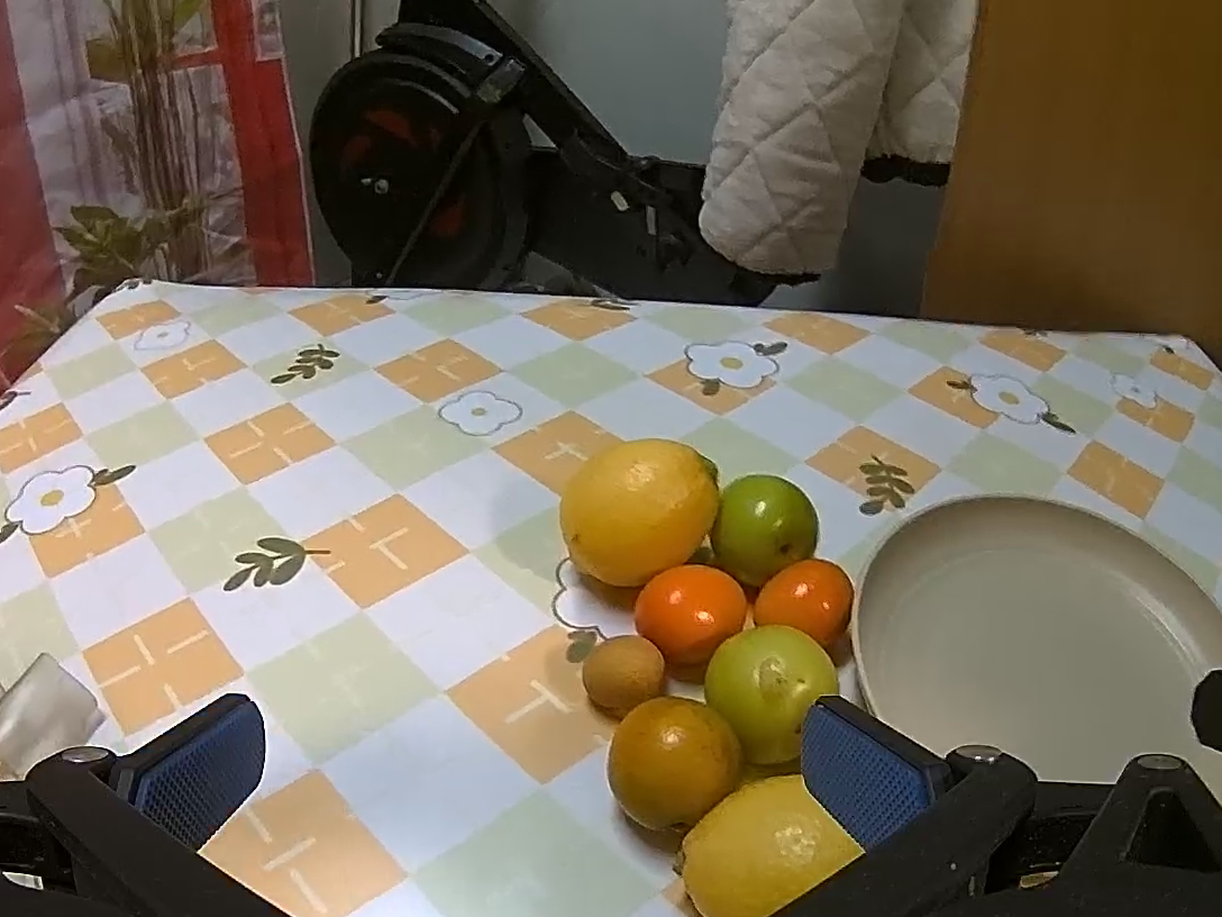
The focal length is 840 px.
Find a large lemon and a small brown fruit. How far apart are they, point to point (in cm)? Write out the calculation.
Large lemon: at (636, 508), depth ≈ 31.8 cm
Small brown fruit: at (625, 671), depth ≈ 29.1 cm
Gap across the image ≈ 5.8 cm
Depth gap = 31.8 − 29.1 = 2.7 cm
Total distance = √(gap across the image² + depth gap²) = √(5.8² + 2.7²) = 6.4 cm
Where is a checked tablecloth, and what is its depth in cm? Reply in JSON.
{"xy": [326, 508], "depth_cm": 39.1}
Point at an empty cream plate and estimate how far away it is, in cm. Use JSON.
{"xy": [1045, 610], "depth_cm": 32.1}
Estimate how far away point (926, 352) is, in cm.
50.7
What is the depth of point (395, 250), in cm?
140.6
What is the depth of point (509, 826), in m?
0.267
